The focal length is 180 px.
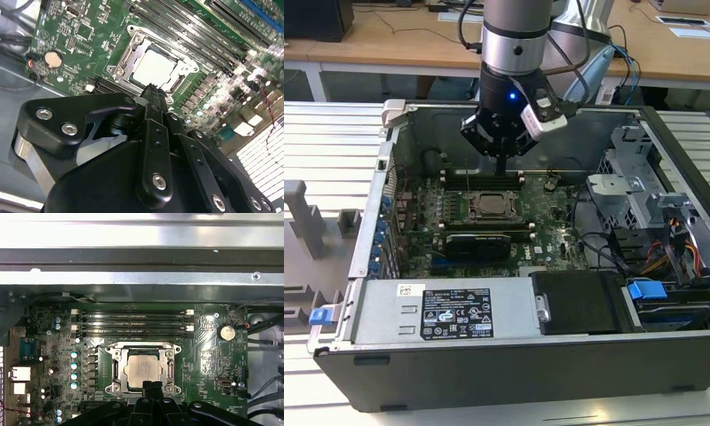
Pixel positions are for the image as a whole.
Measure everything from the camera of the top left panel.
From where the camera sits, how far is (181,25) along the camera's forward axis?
0.20m

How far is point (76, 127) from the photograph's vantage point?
72mm

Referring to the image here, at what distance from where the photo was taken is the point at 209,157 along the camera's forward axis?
0.10 m

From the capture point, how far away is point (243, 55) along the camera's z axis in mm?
212

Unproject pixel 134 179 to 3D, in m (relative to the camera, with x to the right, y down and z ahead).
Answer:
(-0.003, 0.028, 0.067)

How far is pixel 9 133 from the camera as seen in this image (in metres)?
0.16

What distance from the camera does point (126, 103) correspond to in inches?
4.24

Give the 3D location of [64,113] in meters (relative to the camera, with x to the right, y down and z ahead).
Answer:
(-0.033, 0.004, 0.076)

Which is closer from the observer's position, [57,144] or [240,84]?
[57,144]

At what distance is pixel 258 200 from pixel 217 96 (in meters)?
0.18

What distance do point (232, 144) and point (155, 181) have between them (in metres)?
0.24

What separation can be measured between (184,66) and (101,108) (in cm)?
15.5

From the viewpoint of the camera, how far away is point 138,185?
0.06 metres

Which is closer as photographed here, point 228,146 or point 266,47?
point 266,47

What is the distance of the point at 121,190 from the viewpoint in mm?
61

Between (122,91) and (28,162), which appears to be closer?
(28,162)

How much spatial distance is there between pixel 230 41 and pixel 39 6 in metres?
0.23
